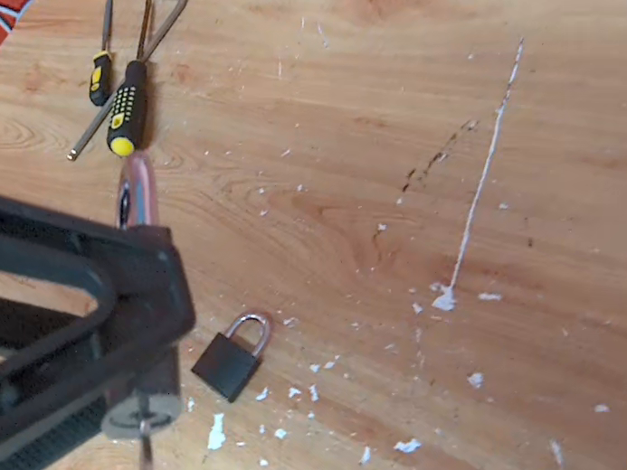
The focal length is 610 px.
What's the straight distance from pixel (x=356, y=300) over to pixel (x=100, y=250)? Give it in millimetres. Around 277 mm.
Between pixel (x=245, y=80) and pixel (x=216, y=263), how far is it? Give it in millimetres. Somewhere around 158 mm.
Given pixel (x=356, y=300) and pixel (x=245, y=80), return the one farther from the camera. It would be pixel (x=245, y=80).
